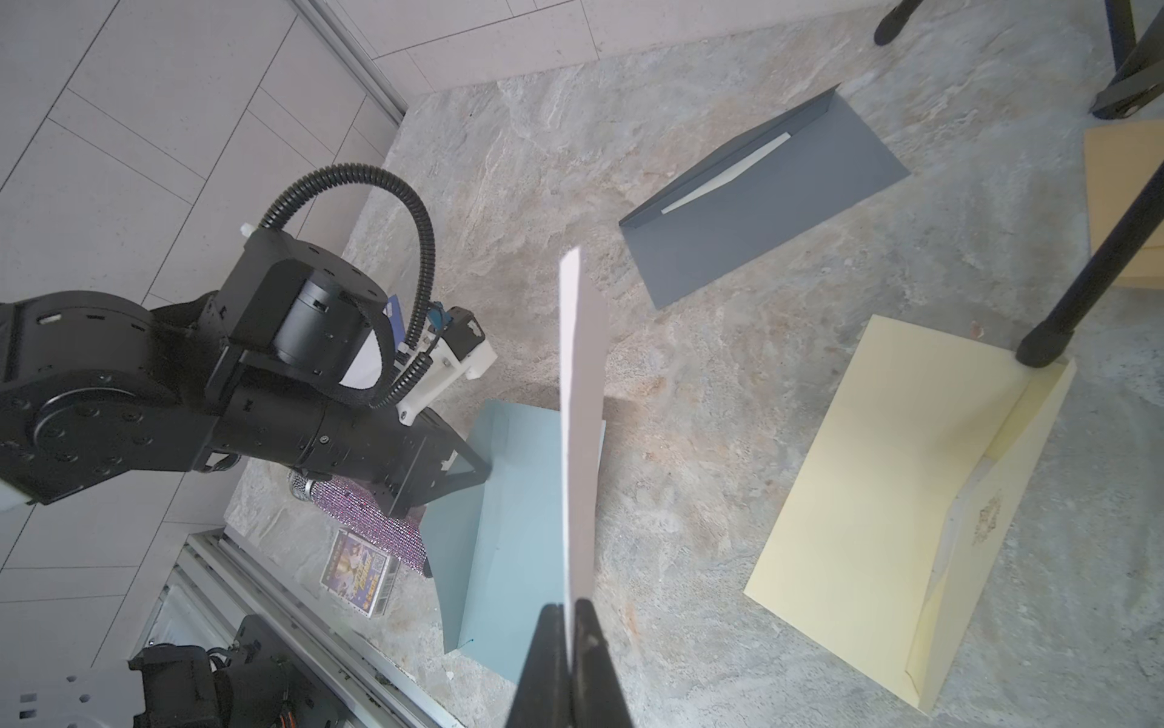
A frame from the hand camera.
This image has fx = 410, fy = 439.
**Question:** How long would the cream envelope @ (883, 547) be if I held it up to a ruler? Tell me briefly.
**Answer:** around 8.7 inches

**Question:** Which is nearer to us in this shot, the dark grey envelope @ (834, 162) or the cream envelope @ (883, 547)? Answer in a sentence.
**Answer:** The cream envelope sits closer.

